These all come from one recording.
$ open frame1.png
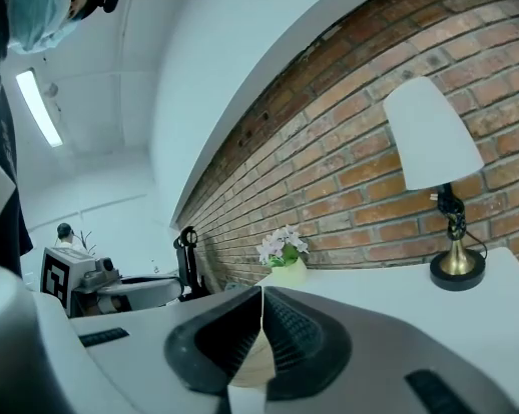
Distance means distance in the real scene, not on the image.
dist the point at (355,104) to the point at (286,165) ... 1.0 feet
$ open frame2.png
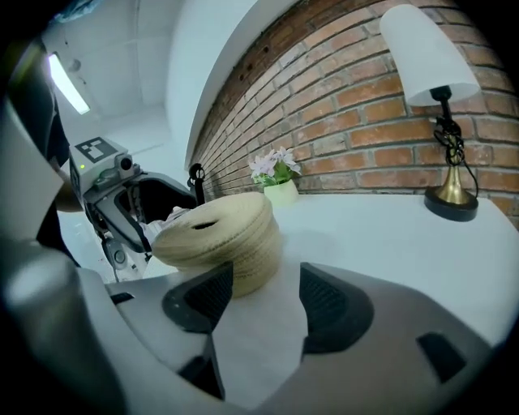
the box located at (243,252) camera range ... 0.4 feet
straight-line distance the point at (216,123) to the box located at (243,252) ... 3.3 feet
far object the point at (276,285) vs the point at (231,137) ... The point at (231,137)
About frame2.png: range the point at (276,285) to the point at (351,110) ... 1.4 feet
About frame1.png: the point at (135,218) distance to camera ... 7.2 feet
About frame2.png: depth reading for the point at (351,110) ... 0.8 feet
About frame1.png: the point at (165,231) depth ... 7.9 feet
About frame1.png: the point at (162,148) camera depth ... 5.0 feet
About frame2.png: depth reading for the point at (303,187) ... 1.6 feet
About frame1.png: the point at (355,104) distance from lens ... 1.1 feet
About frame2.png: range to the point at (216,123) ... 2.6 feet
